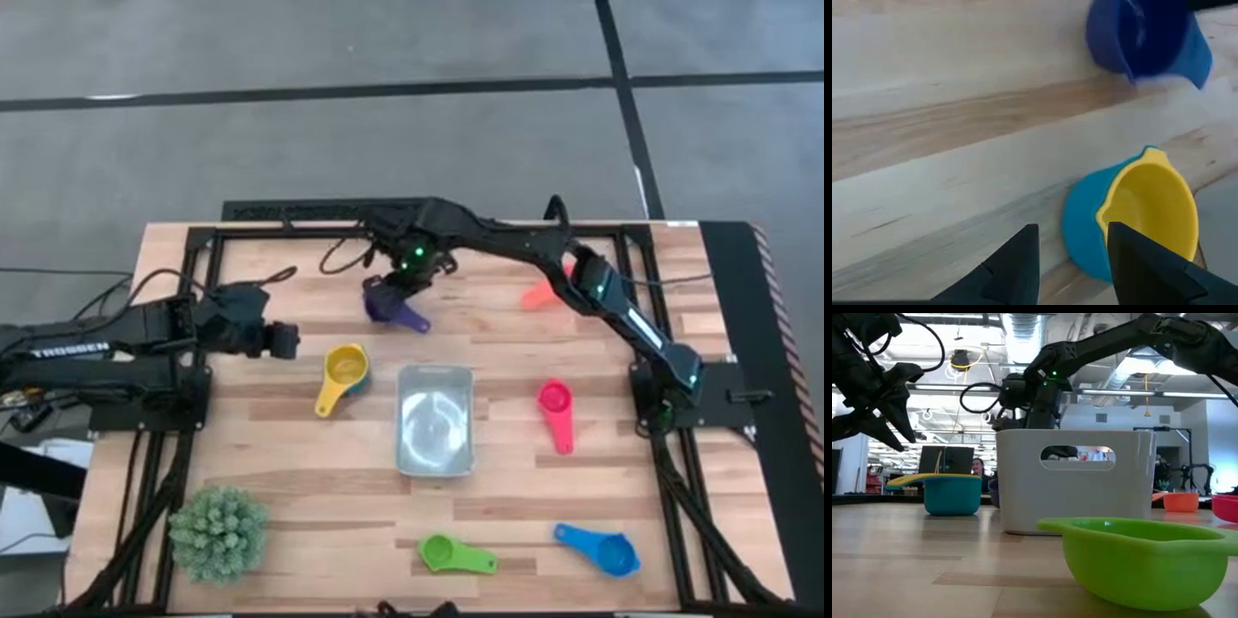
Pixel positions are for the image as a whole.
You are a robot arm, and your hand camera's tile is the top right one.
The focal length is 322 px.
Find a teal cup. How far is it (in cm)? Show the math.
Location: (1083, 233)
Endpoints: (1062, 234), (1191, 196)
Span in the image = √((1191 − 1062)² + (234 − 196)²) = 134 px
Real span ≈ 9.3 cm
Depth = focal length × real span ÷ span in the image = 322 × 9.3 ÷ 134 = 22.3 cm
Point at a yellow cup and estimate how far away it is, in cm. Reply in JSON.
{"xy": [1153, 207], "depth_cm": 24.3}
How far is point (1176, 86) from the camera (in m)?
0.311
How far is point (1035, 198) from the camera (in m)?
0.221
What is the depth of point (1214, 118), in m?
0.336
